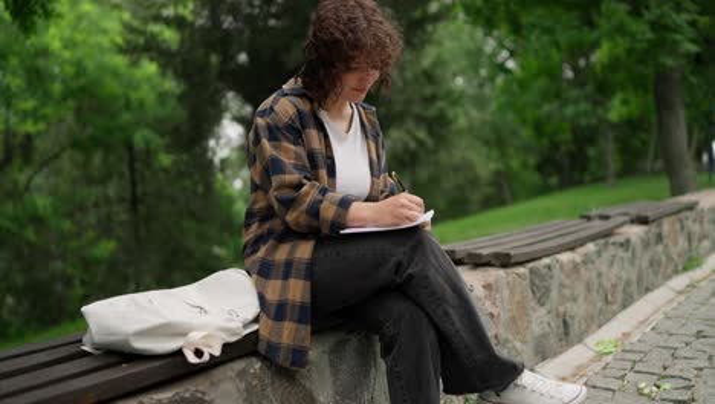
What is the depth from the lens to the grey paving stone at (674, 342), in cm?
375.1
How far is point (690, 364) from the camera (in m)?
3.307
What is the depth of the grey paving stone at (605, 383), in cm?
317.6
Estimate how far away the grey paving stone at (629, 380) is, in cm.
315.6
